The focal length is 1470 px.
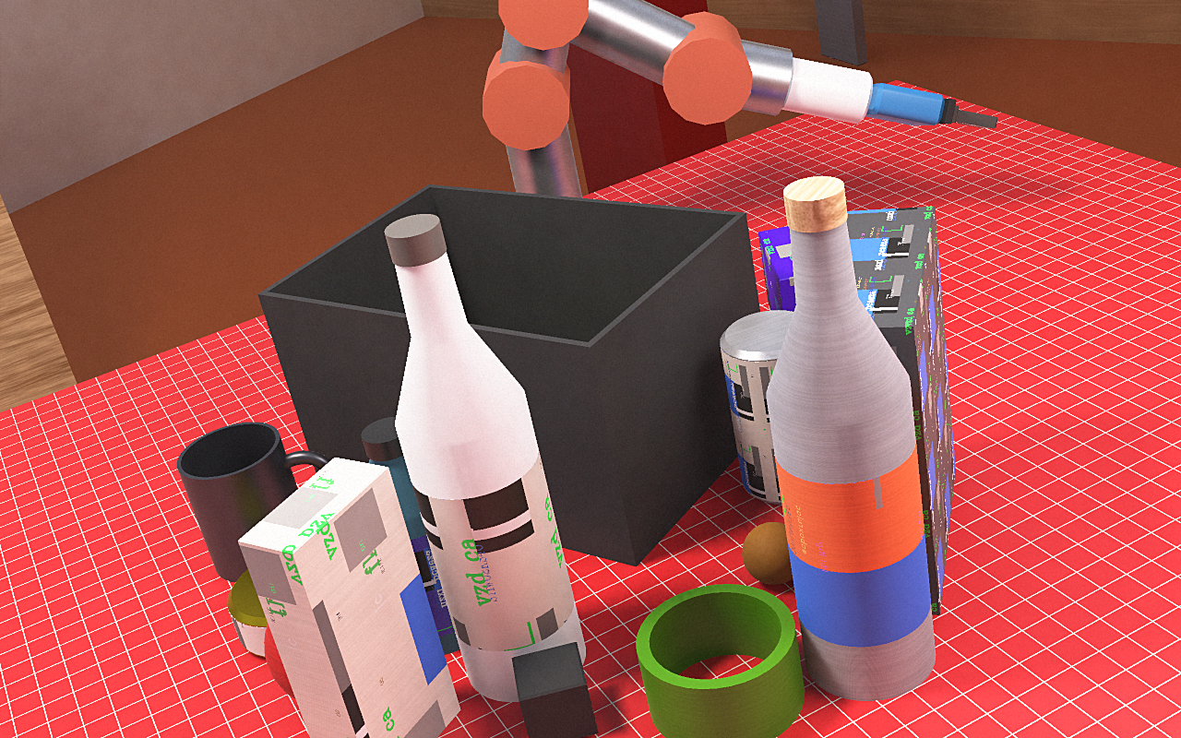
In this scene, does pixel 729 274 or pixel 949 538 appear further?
pixel 729 274

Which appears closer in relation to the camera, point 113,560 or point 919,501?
point 919,501

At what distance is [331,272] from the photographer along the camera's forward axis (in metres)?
1.130

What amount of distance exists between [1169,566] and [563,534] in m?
0.390

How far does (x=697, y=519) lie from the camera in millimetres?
1024

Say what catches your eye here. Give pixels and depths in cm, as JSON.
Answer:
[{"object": "box", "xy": [351, 608], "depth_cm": 79.7}, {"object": "bottle", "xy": [848, 470], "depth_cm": 76.2}]

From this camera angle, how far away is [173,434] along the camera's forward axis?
4.203 feet

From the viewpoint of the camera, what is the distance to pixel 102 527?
1.165 metres

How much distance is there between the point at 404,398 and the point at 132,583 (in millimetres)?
383

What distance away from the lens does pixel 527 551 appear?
2.783 feet

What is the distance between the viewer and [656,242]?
1099 mm

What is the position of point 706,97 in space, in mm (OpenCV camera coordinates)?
(98, -229, 1242)

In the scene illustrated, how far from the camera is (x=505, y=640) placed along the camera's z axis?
87.0 cm

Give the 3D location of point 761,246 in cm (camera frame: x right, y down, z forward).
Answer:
(13.7, -9.8, 117.7)

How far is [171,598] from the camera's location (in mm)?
1060

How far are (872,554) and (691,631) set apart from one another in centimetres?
14.3

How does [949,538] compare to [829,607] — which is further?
[949,538]

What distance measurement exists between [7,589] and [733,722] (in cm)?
60.0
